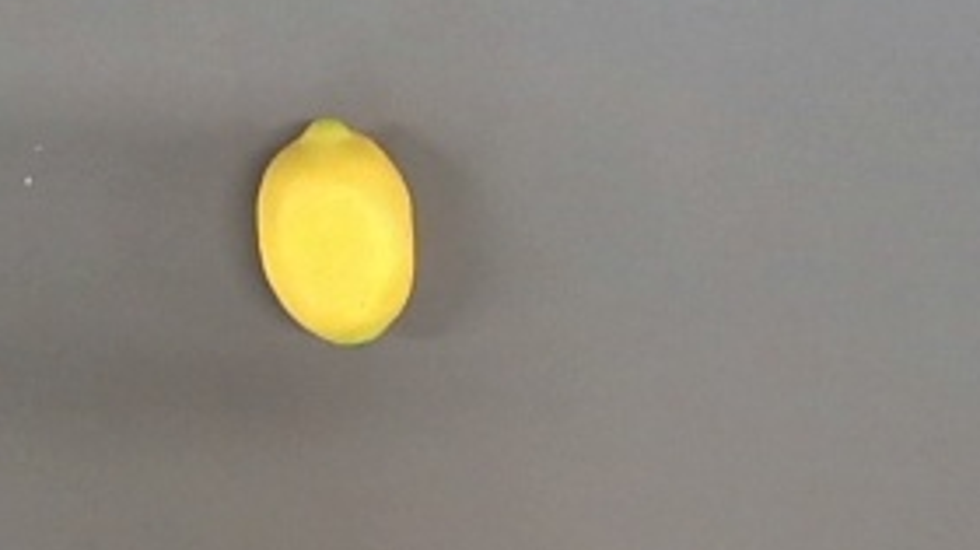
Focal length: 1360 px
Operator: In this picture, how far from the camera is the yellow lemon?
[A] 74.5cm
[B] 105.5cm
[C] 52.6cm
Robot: C
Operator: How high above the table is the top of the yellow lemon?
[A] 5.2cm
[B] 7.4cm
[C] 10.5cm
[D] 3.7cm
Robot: A
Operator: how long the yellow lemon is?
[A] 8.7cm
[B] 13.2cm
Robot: A
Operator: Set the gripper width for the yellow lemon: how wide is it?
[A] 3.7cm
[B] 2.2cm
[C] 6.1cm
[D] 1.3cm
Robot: C
